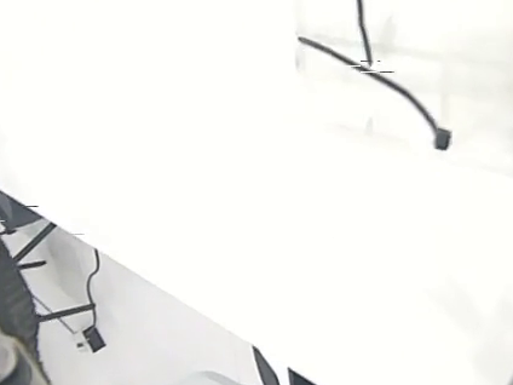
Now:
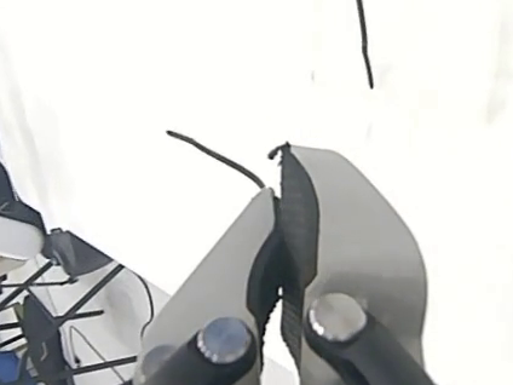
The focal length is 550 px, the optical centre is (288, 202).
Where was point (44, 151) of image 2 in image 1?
out of view
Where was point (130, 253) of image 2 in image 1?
[70, 223]
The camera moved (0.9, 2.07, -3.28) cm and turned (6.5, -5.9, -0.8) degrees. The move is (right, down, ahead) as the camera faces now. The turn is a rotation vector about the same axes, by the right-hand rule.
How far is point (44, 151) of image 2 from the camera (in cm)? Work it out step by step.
In image 1: out of view, so can't triangulate
Estimated depth: about 61.9 cm
